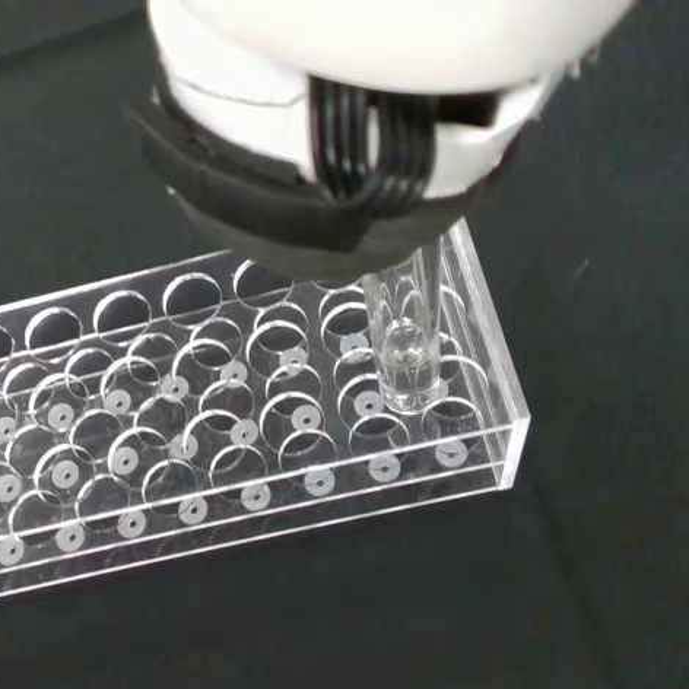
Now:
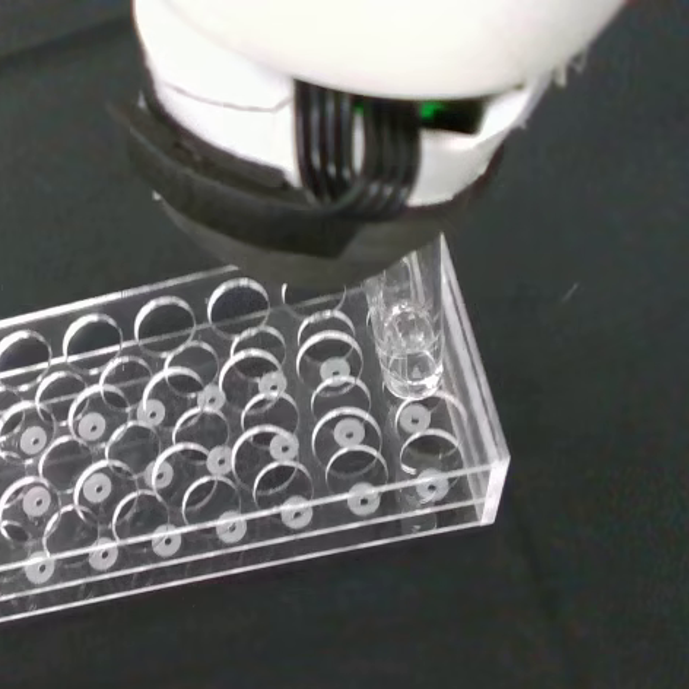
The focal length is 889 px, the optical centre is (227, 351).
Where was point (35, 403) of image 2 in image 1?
[65, 376]
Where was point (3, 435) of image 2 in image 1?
[35, 409]
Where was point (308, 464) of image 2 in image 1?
[332, 430]
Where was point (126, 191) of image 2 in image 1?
[146, 177]
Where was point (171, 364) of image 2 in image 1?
[197, 336]
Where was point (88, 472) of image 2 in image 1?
[117, 442]
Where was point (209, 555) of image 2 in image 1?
[235, 520]
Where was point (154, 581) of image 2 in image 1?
[180, 548]
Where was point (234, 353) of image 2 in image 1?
[258, 326]
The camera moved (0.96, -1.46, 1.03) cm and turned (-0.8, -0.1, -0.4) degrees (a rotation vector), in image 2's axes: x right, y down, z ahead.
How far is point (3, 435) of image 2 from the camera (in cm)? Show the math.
Match in image 1: (35, 409)
Lens distortion: small
With the camera's turn undone = (35, 409) rotated by (0.8, 0.1, 0.4) degrees = (36, 395)
Shift in y = 395 - 435 = -40 px
Pixels from centre = 395 - 351 = 44 px
Depth = (focal length * move down - pixels from centre * move ahead) / shift = (889 * (-1.46) - 44 * 1.03) / (-40) = (-1297.94 - 45.32) / (-40) = -1343.26 / (-40) = 33.6 cm
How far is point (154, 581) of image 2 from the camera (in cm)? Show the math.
Match in image 1: (180, 548)
Lens distortion: small
With the camera's turn undone = (180, 548) rotated by (0.8, 0.1, 0.4) degrees = (180, 535)
Shift in y = 535 - 581 = -46 px
Pixels from centre = 535 - 351 = 184 px
Depth = (focal length * move down - pixels from centre * move ahead) / shift = (889 * (-1.46) - 184 * 1.03) / (-46) = (-1297.94 - 189.52) / (-46) = -1487.46 / (-46) = 32.3 cm
